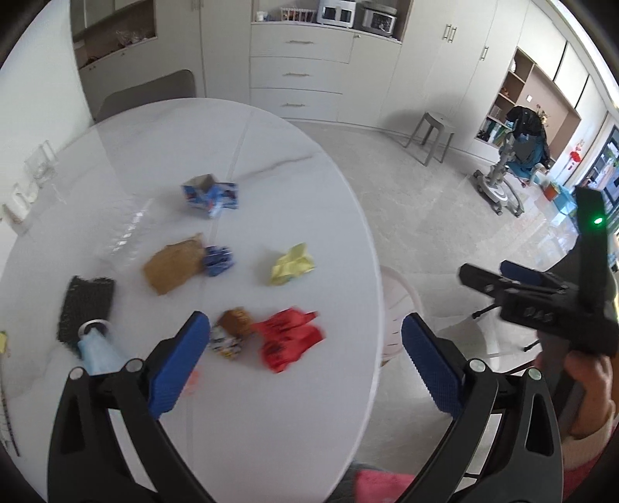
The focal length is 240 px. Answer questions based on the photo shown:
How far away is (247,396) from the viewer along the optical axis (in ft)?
0.768

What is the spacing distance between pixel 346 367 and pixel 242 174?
36.6cm

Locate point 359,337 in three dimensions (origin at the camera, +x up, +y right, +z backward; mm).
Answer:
(-108, 70, -286)

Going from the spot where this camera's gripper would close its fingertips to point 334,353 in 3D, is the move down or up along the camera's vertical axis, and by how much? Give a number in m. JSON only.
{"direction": "down", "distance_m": 0.089}

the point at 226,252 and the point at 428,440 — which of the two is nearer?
the point at 226,252

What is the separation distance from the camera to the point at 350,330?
0.949 feet

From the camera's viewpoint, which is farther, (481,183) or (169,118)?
(481,183)

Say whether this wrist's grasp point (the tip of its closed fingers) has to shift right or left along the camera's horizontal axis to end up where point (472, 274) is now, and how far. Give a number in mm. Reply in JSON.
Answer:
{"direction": "right", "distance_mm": 132}

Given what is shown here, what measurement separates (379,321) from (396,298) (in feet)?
1.228

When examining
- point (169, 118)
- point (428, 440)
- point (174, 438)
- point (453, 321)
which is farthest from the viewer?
point (453, 321)

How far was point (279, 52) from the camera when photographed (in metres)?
1.379

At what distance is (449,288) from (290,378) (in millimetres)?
1297

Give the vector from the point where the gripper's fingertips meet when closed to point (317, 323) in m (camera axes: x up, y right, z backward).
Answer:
(-0.054, 0.017, -0.161)

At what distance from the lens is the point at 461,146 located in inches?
82.40

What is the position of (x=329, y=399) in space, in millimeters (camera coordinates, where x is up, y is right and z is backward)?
(-172, 29, -242)

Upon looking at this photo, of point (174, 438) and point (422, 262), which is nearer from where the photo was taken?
point (174, 438)

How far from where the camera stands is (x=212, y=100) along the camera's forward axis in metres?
0.611

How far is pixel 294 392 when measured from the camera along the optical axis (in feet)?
0.799

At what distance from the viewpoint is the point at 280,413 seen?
0.747 feet

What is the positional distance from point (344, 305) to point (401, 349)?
31.4cm

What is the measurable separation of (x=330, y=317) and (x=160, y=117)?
0.732 m

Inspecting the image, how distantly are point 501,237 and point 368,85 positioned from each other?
172.9cm

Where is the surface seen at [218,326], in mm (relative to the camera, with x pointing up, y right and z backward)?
(-87, -102, -261)

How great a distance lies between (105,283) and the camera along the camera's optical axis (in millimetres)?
254

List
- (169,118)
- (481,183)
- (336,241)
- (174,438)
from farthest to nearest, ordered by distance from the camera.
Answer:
(481,183)
(169,118)
(336,241)
(174,438)

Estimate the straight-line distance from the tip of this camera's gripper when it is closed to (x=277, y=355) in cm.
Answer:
13.7

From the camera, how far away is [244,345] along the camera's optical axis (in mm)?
267
